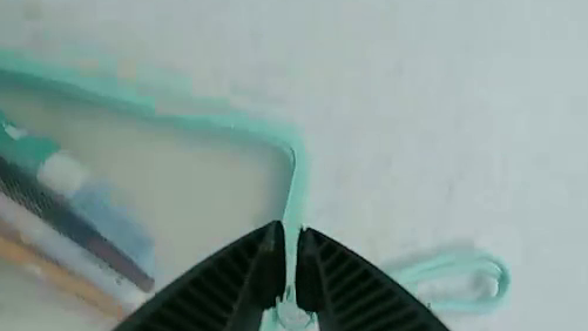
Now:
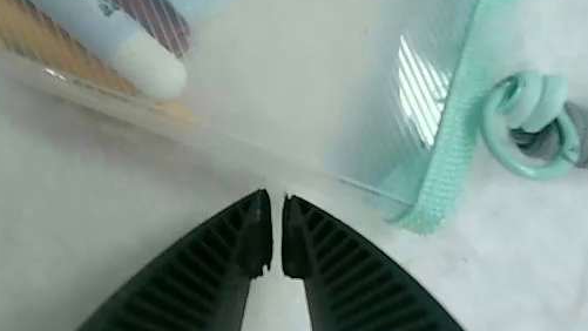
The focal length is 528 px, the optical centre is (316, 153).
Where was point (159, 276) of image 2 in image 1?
on the gripper
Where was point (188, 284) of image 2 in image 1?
on the gripper
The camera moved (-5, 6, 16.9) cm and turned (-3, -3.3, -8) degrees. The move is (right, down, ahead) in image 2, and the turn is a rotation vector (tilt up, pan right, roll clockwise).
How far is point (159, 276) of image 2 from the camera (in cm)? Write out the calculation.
Match in image 1: it moves with the camera, so can't triangulate
Depth by eye ~ 10.4 cm
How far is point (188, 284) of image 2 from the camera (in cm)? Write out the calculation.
Match in image 1: it moves with the camera, so can't triangulate
Depth by eye ~ 10.6 cm
